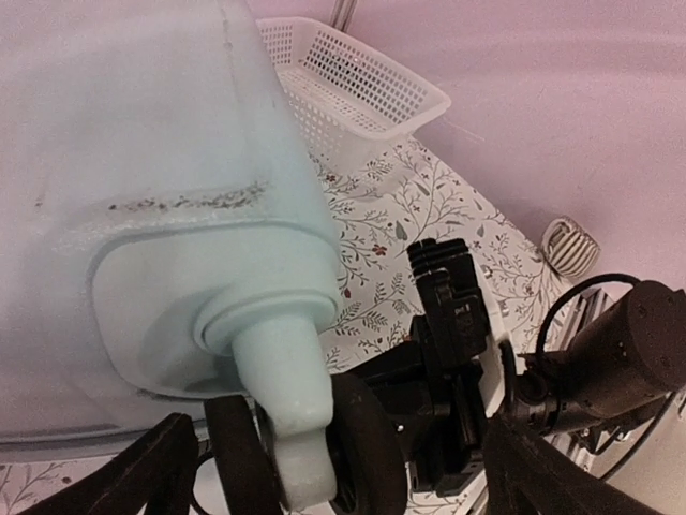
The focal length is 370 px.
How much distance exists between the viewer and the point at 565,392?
0.566 feet

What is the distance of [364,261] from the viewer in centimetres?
42.1

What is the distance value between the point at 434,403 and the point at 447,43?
0.621 m

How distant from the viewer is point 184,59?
0.128 m

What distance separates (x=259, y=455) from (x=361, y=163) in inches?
17.68

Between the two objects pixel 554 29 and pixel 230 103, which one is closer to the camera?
pixel 230 103

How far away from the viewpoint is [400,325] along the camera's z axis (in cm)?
38.1

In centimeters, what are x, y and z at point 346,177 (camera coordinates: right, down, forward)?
(1.0, -10.5, 50.4)

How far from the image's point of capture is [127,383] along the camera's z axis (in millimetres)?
93

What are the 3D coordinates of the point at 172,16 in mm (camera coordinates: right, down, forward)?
(-91, -128, 155)

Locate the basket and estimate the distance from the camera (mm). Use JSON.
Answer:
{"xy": [354, 86], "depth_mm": 631}

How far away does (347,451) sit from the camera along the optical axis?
0.088 meters

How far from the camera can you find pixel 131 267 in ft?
0.253

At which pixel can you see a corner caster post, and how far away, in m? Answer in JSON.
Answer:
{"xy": [284, 418], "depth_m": 0.083}

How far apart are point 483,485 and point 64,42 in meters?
0.465

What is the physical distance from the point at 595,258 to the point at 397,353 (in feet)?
1.575

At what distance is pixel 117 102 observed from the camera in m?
0.102

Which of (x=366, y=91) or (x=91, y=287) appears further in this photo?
(x=366, y=91)

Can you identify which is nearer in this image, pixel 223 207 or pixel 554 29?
pixel 223 207
